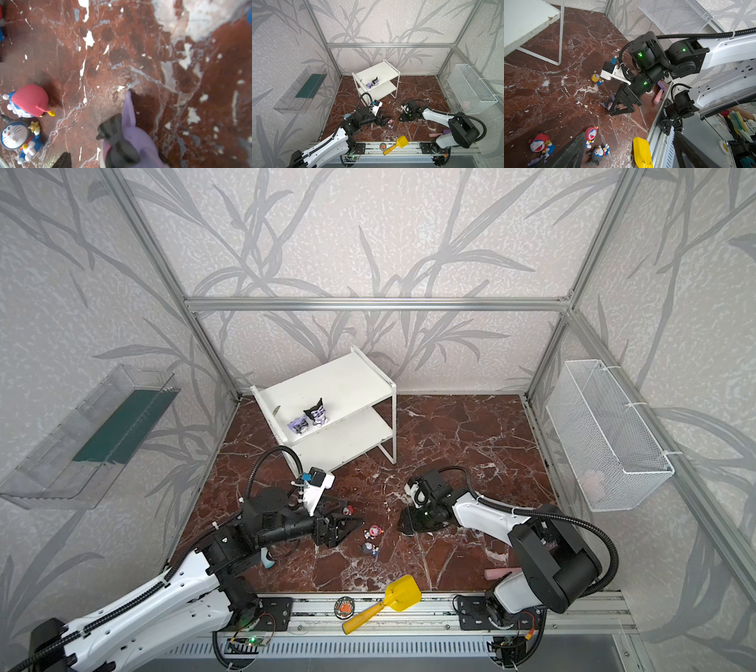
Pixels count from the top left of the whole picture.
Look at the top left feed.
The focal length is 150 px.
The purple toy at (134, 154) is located 3.2 centimeters from the end effector's fingertips.
